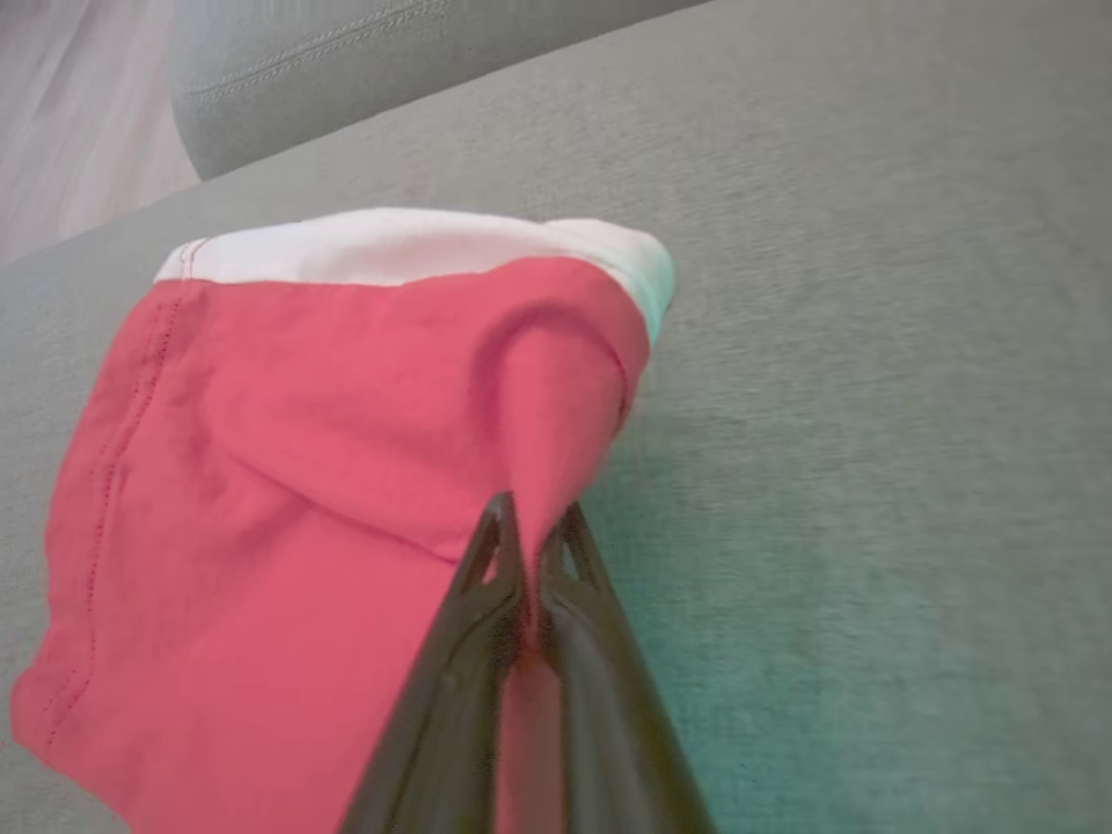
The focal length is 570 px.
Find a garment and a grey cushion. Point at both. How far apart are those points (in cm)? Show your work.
Garment: pixel (377, 360), depth ≈ 13.3 cm
Grey cushion: pixel (922, 502), depth ≈ 13.9 cm
Difference across the image ≈ 13.7 cm
Depth difference = 13.9 - 13.3 = 0.6 cm
Straight-line distance = √(difference across the image² + depth difference²) = √(13.7² + 0.6²) = 13.7 cm
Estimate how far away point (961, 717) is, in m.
0.123
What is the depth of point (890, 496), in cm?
14.2
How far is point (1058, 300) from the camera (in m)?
0.147
